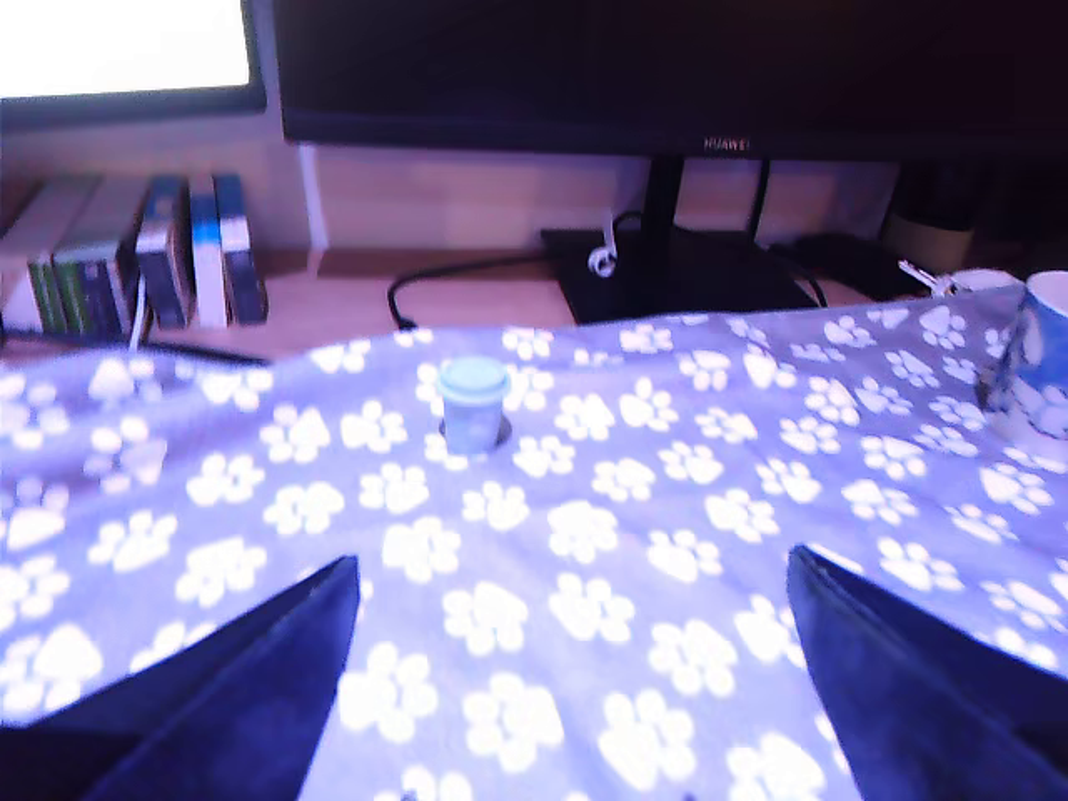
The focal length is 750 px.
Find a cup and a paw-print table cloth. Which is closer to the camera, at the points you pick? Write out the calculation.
Cup: at (473, 382), depth ≈ 35.0 cm
Paw-print table cloth: at (576, 634), depth ≈ 28.1 cm
Depths: 28.1 < 35.0
Closer: paw-print table cloth
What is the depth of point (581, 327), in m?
0.467
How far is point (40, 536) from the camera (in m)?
0.302
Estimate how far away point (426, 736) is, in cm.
24.3
